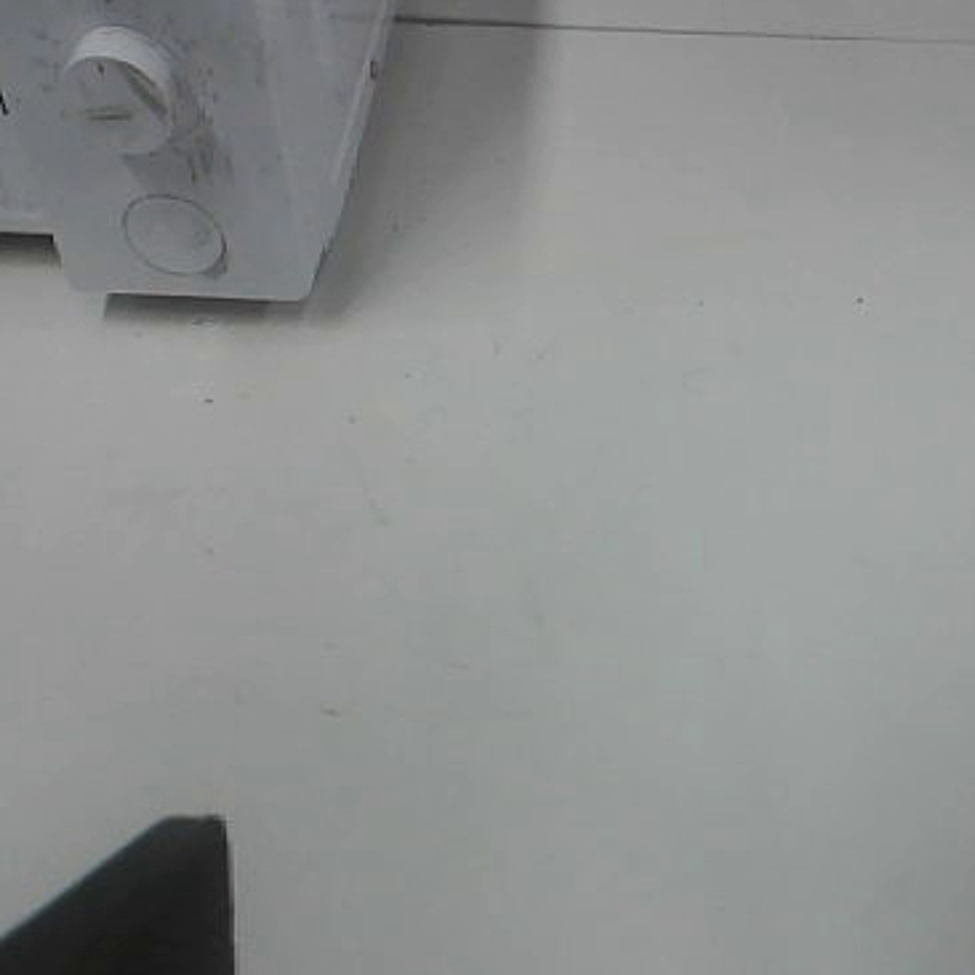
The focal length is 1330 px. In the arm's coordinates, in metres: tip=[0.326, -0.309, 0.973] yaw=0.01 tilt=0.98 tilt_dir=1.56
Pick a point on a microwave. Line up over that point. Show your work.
Microwave: pixel (166, 123)
Going straight down, the gripper lands: below the picture
Error right in the picture: about -0.138 m
Error up in the picture: about 0.332 m
Picture right, in the arm's axes = (cos(yaw), sin(yaw)) = (cos(0.01), sin(0.01)) = (1.000, 0.010)
Picture up, in the arm's axes = (-sin(yaw), cos(yaw)) = (-0.010, 1.000)
Move = error right * picture right + error up * picture up = -0.138 * (1.000, 0.010) + 0.332 * (-0.010, 1.000) = (-0.141, 0.331) m
New position = tip + move = (0.326, -0.309) + (-0.141, 0.331) = (0.185, 0.022) m
Length of the move = sqrt((-0.141)^2 + 0.331^2) = 0.360 m
Lined up to begin with (within 0.02 m)? 0.360 >= 0.02, so no
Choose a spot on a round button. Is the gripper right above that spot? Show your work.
Round button: pixel (171, 230)
Going straight down, the gripper lands: below the picture
Error right in the picture: about -0.151 m
Error up in the picture: about 0.345 m
Picture right, in the arm's axes = (cos(yaw), sin(yaw)) = (cos(0.01), sin(0.01)) = (1.000, 0.010)
Picture up, in the arm's axes = (-sin(yaw), cos(yaw)) = (-0.010, 1.000)
Move = error right * picture right + error up * picture up = -0.151 * (1.000, 0.010) + 0.345 * (-0.010, 1.000) = (-0.154, 0.343) m
New position = tip + move = (0.326, -0.309) + (-0.154, 0.343) = (0.172, 0.034) m
Length of the move = sqrt((-0.154)^2 + 0.343^2) = 0.376 m
Lined up (within 0.02 m)? 0.376 >= 0.02, so no
